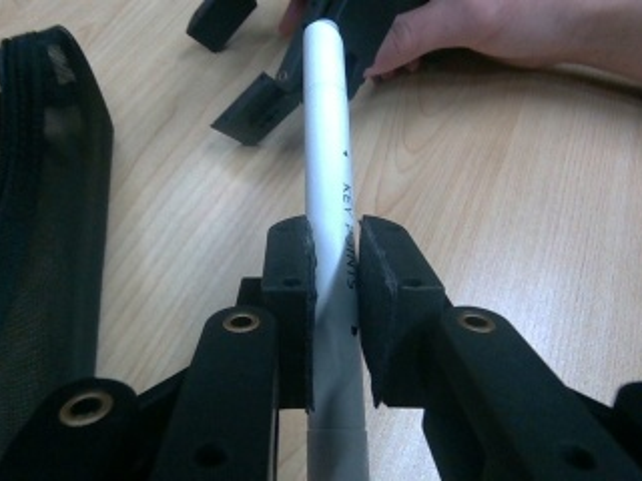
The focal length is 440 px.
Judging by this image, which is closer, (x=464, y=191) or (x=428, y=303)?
(x=428, y=303)

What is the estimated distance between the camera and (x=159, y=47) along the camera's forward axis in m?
0.27

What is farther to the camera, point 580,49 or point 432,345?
point 580,49

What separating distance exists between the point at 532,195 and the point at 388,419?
13.5 centimetres

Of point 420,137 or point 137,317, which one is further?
point 420,137

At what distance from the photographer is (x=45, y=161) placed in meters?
0.13

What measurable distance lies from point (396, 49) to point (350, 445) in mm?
176

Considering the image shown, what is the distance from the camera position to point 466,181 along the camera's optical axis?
0.23 metres

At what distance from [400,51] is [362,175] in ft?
0.20

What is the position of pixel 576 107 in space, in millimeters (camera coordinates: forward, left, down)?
(259, -147, -77)

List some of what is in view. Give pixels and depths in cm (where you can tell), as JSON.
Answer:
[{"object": "mesh pouch", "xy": [19, 231]}, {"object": "white pen", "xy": [328, 151], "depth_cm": 12.4}]

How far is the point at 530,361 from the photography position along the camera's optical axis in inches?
2.58

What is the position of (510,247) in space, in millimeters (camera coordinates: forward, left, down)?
(208, -88, 3)

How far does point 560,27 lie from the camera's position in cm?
20.9

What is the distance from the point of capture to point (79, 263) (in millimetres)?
150

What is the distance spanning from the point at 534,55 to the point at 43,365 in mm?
253

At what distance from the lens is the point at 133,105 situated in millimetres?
239

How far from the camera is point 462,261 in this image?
7.99 inches
